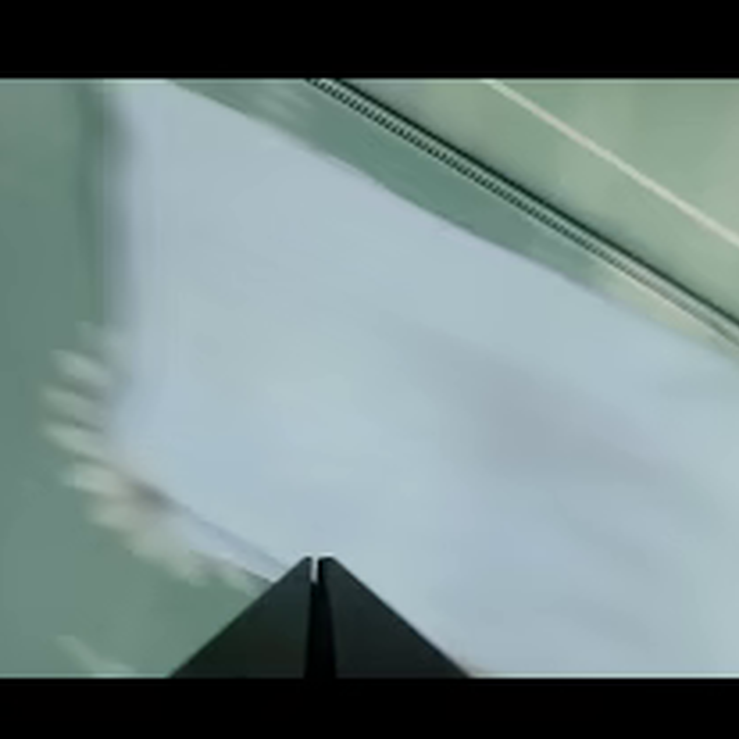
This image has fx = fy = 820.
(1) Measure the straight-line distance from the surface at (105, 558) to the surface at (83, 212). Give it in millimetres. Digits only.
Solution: 185
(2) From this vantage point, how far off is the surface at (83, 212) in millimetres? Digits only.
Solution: 393
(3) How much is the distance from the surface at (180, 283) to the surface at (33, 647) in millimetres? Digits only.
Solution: 234
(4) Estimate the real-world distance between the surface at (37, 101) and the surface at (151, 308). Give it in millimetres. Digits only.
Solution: 109
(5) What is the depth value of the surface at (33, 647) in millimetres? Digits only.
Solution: 453
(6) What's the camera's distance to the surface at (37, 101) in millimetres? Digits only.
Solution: 384
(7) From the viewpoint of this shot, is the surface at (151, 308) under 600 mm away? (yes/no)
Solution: Yes.
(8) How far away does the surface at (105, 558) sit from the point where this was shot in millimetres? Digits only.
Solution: 434
